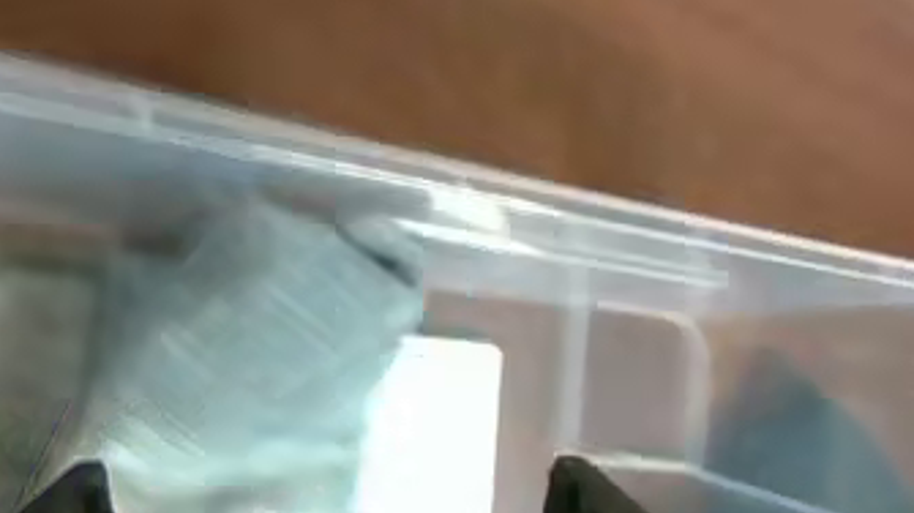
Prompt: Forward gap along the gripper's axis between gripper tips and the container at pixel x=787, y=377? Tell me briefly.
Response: About 25.2cm along the axis.

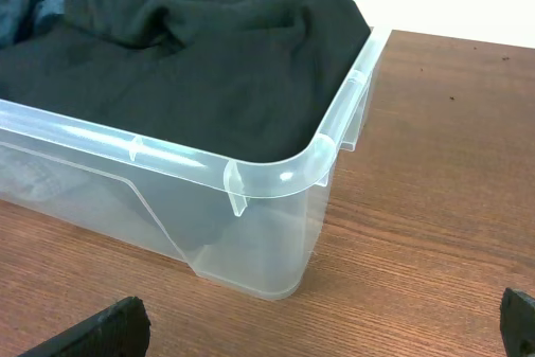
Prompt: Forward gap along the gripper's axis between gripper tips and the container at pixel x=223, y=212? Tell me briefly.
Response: About 7.5cm along the axis.

